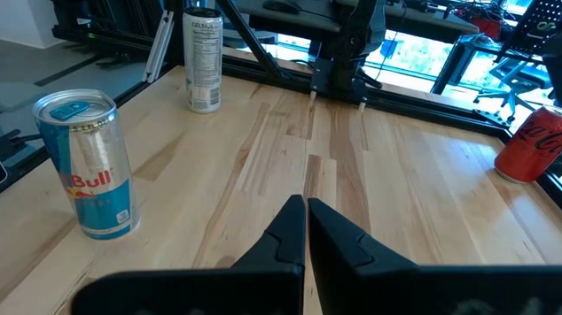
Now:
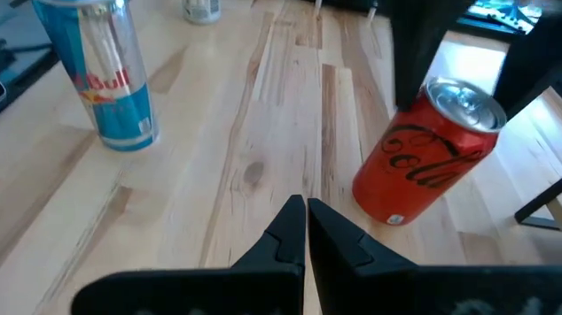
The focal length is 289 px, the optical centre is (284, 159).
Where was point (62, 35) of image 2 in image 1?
[54, 145]
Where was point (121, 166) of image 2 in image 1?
[94, 255]
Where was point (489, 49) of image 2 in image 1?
[475, 143]
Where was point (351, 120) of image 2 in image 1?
hidden
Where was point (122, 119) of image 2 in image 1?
[101, 211]
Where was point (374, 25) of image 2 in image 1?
[364, 117]
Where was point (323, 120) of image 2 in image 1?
hidden
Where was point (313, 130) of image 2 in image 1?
hidden
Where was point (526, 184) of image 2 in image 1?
hidden
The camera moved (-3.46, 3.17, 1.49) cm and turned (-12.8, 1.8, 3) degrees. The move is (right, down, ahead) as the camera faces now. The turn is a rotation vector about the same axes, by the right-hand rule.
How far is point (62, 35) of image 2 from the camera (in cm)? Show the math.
Same point in image 1: (54, 145)
Lens distortion: small
With the camera's turn undone = (54, 145) rotated by (12.8, -1.8, -3) degrees = (29, 91)
Parallax in y = 91 - 35 = 56 px
Pixels from centre = 91 - 159 = -68 px
Depth = (focal length * move down - pixels from centre * move ahead) / parallax = (289 * 3.17 - (-68) * 1.49) / 56 = (916.13 - (-101.32)) / 56 = 1017.45 / 56 = 18.2 cm
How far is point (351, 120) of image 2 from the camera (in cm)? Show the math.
Same point in image 1: hidden, so can't triangulate
Estimated depth: about 35.0 cm
